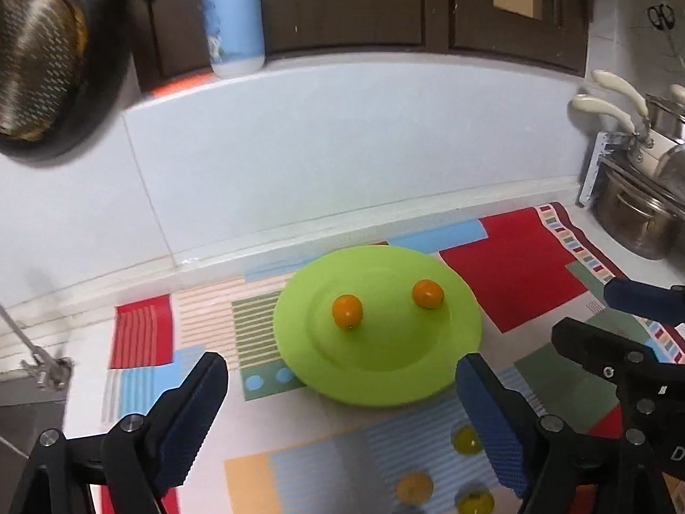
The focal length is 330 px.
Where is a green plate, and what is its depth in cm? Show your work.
Position in the image: (403, 355)
Edges: (273, 325), (481, 325)
Size in the image = 481 - 273 = 208 px
True size ~ 21.5 cm
Depth = focal length * true size / size in the image = 330 * 21.5 / 208 = 34.1 cm
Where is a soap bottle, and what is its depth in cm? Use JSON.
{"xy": [231, 30], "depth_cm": 24.1}
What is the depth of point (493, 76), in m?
0.340
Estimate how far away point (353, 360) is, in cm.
31.1
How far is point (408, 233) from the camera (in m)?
0.441
